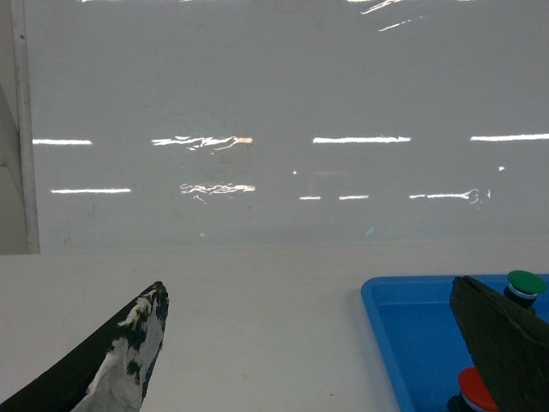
pixel <328, 84> camera distance (cm): 58.3
true distance pixel <234, 97> to pixel <440, 72> (cm): 35.6
camera depth of pixel <529, 354> (cm): 7.4
pixel <293, 251> / pixel <529, 354> distance (cm): 51.6
